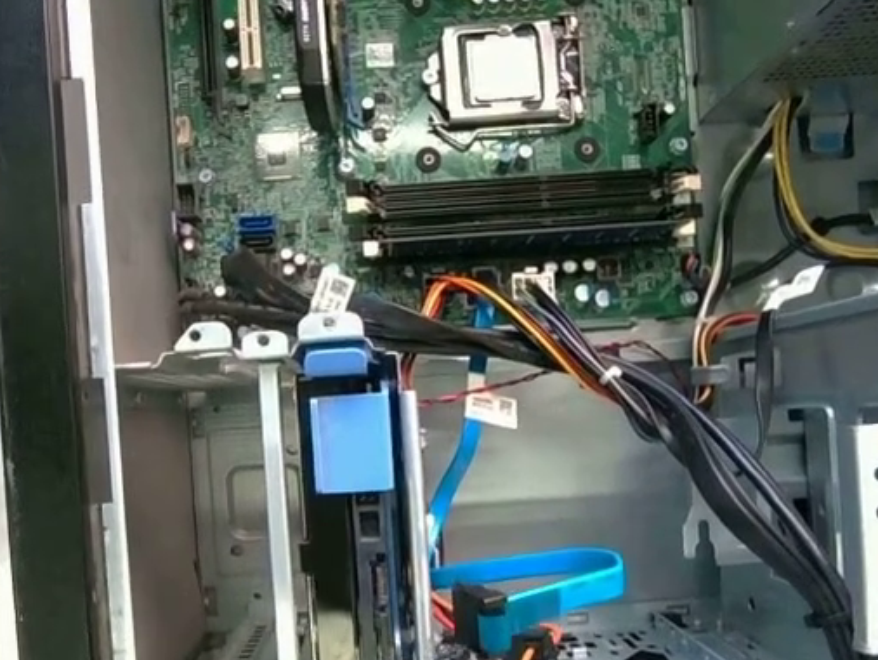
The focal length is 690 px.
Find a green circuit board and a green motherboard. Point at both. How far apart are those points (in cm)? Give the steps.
Green circuit board: pixel (247, 150), depth ≈ 32.2 cm
Green motherboard: pixel (606, 120), depth ≈ 32.1 cm
Offset in the image plane ≈ 16.9 cm
Depth offset = 32.2 - 32.1 = 0.1 cm
Total distance = √(offset in the image plane² + depth offset²) = √(16.9² + 0.1²) = 16.9 cm
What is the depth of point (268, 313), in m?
0.268
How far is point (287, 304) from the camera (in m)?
0.264
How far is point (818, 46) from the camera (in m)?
0.263
